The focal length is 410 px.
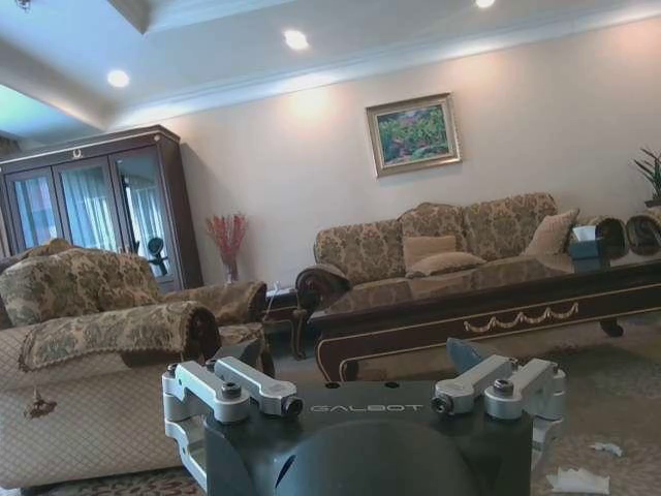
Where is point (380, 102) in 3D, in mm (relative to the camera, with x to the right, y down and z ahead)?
(455, -1401, 3784)

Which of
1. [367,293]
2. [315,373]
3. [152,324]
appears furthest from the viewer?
[315,373]

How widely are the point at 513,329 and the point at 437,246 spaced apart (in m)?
1.763

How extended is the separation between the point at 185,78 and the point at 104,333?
2.945 metres

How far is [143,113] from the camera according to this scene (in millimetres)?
3936

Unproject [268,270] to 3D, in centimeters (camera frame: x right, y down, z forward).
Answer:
(-60.3, 16.0, 385.9)

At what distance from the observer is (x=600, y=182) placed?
365.3cm

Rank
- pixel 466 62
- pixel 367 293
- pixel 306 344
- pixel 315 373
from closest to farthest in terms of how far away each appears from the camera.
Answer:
pixel 367 293
pixel 315 373
pixel 306 344
pixel 466 62

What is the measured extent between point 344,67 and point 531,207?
82.57 inches

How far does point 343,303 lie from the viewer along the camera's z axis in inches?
77.10

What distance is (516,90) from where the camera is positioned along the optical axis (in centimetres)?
369.7

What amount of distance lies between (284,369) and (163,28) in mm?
2565

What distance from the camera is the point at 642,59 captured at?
362.1 cm

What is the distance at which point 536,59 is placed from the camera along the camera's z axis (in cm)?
368.2

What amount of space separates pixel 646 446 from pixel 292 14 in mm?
3201

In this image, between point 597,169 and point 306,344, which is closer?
point 306,344

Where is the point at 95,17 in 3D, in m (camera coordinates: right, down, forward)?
(-1.546, -1.547, 2.643)

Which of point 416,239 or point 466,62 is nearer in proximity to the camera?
point 416,239

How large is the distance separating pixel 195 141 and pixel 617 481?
12.742 ft

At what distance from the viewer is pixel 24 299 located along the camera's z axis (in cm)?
157.6

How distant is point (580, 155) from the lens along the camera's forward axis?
3.662 m

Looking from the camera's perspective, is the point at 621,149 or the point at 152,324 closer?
the point at 152,324

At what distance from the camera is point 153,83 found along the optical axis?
363.6 cm
